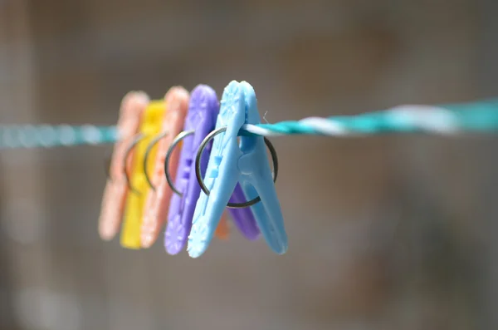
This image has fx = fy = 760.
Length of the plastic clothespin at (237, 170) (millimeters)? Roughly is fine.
It's 56 millimetres long.
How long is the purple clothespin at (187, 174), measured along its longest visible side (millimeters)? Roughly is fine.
It comes to about 58 millimetres.
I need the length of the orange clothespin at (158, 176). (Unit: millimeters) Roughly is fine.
around 58 millimetres
